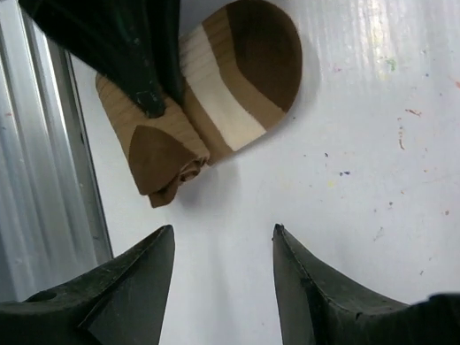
Estimate depth: the brown-and-tan striped sock at column 241, row 56.
About 0.21m.
What is the lateral distance, with direction, from the gripper tips to the brown-and-tan striped sock at column 241, row 56?
About 0.01m right, I think.
